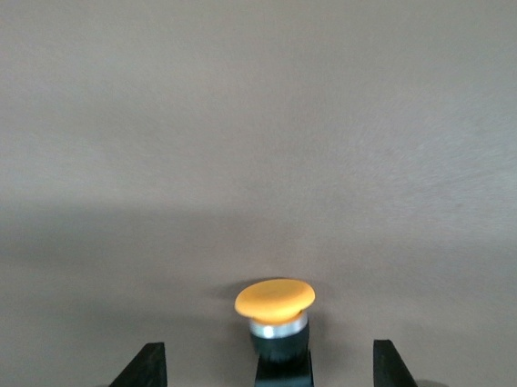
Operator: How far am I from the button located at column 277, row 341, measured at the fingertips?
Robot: 0.4 cm
